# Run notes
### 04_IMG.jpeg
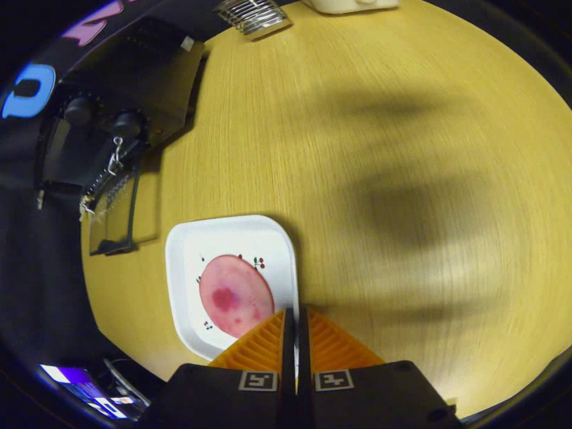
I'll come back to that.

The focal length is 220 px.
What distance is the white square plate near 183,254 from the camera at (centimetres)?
The depth of the white square plate near 183,254 is 21.7cm.
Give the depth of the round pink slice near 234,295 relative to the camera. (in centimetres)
The distance from the camera to the round pink slice near 234,295 comes out to 18.0cm.
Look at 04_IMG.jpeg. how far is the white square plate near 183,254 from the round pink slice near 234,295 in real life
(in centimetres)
The segment joining the round pink slice near 234,295 and the white square plate near 183,254 has a length of 8.2cm.
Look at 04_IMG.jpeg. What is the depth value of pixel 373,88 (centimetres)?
Seen from the camera, pixel 373,88 lies at a depth of 15.5cm.
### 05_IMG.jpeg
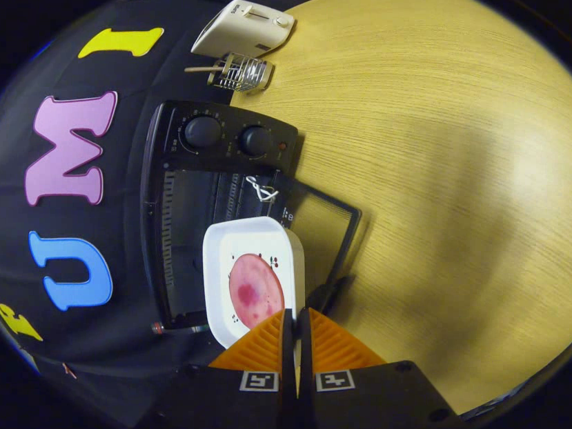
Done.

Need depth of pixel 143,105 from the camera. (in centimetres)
From where the picture was taken, pixel 143,105 is about 45.4cm away.
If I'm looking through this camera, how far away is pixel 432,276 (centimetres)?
In this image, the depth of pixel 432,276 is roughly 16.3cm.
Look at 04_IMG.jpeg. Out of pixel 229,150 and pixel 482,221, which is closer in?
Checking pixel 229,150 against pixel 482,221, the one with less depth is pixel 482,221.
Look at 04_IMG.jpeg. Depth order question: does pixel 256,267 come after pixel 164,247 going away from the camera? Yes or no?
no
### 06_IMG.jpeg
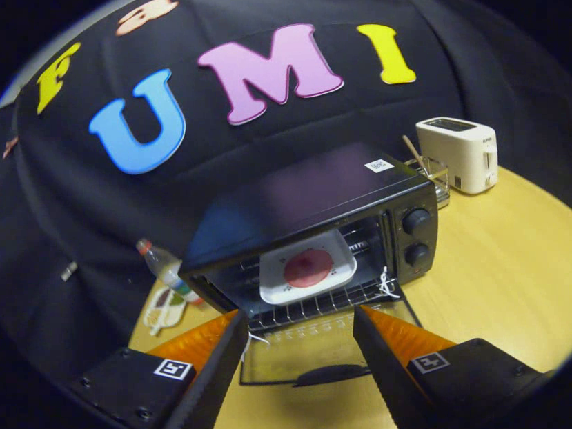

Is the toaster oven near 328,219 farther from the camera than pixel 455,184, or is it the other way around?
From the camera's viewpoint, the farther of the toaster oven near 328,219 and pixel 455,184 is pixel 455,184.
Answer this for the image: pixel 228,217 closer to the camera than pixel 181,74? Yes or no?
yes
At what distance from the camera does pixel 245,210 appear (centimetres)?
Seen from the camera, pixel 245,210 lies at a depth of 32.1cm.
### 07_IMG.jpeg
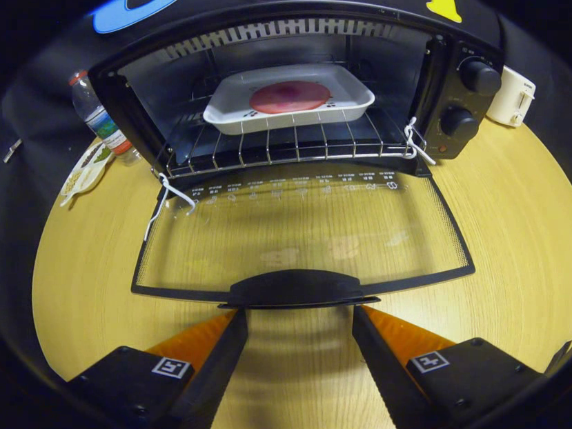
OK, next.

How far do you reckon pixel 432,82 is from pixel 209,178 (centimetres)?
In the real scene, pixel 432,82 and pixel 209,178 are separated by 24.7cm, point to point.
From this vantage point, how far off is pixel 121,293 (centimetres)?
Pixel 121,293 has a depth from the camera of 16.8cm.
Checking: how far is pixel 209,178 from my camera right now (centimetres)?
The distance between the lens and pixel 209,178 is 23.2cm.
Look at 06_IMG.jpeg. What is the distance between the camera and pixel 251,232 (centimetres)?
Looking through the camera, pixel 251,232 is about 26.1cm away.
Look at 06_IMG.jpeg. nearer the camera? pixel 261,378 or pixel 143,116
Looking at pixel 261,378 and pixel 143,116, the camera sits closer to pixel 261,378.
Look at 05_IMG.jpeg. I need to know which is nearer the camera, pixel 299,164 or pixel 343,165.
Weighing pixel 299,164 against pixel 343,165 for camera distance, the nearer is pixel 343,165.
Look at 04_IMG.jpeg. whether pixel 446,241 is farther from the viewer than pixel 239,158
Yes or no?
no
